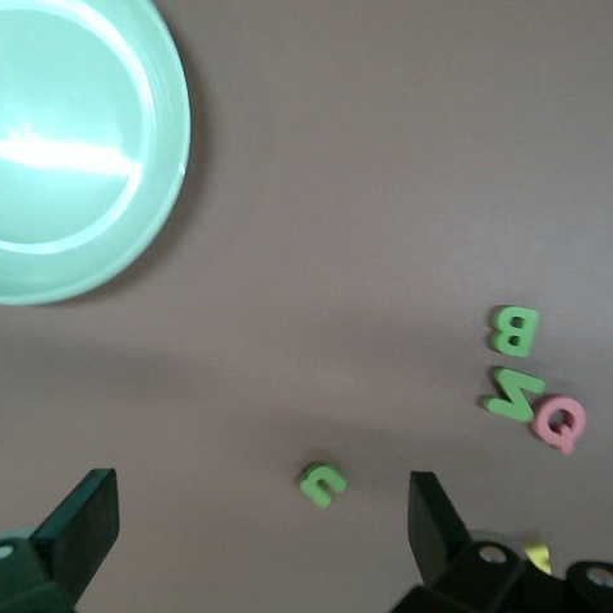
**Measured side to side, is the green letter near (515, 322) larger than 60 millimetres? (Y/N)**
N.

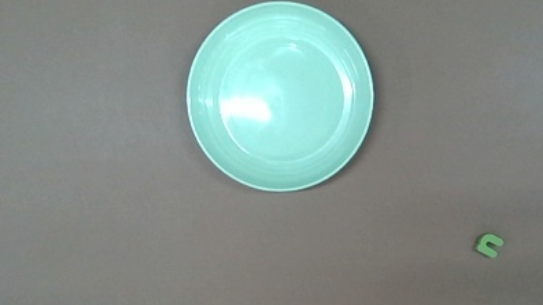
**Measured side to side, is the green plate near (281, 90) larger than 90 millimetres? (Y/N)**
Y.

